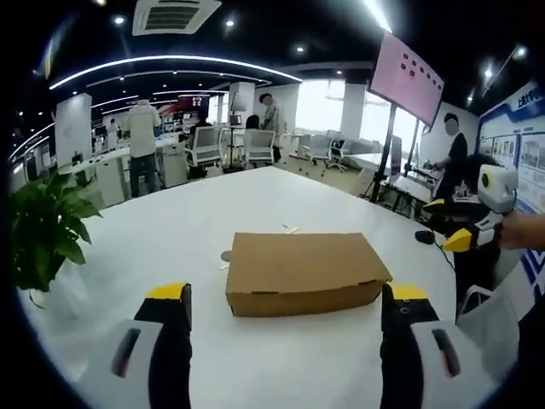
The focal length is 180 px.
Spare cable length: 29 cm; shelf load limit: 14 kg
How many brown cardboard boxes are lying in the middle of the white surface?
Just one
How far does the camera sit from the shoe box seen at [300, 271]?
28.1 cm
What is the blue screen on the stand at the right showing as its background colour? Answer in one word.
Pink
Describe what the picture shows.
A wide-angle view of an office shows a closed brown box on a white surface between two yellow-tipped gripper jaws, with a leafy plant to the left and people, chairs and desks in the background.
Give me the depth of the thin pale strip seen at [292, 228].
55.6 cm
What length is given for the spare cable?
29 cm
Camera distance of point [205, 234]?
50.0 cm
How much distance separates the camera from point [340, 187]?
306.0 cm
